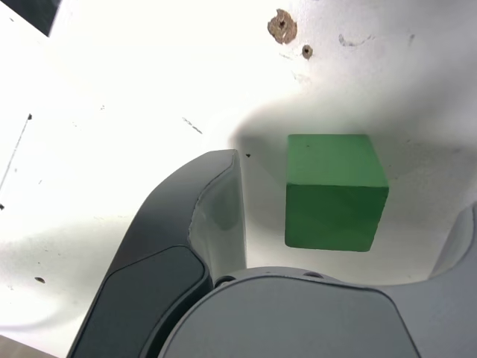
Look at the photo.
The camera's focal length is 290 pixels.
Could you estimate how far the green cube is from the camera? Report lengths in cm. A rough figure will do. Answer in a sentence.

From the viewpoint of this photo, the green cube is 12 cm away.

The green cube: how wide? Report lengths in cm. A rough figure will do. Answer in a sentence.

A gripper closing on the green cube needs an opening of about 4 cm.

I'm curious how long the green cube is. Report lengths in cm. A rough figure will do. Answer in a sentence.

In real life, the green cube is about 6 cm long.

